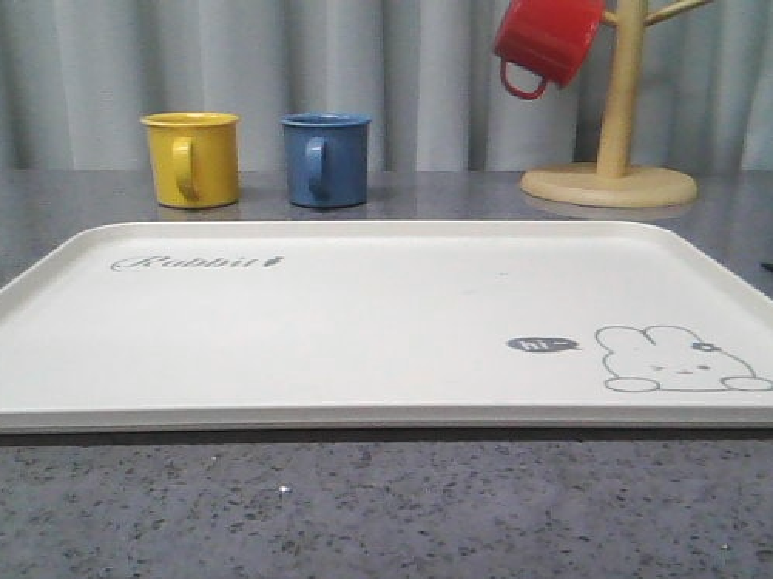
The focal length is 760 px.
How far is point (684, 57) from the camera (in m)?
0.781
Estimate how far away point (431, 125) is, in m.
0.756
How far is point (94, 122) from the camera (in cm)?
75.6
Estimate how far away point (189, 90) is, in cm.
81.5
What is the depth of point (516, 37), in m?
0.613
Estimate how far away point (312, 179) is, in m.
0.584
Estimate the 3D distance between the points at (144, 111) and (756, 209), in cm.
63.6
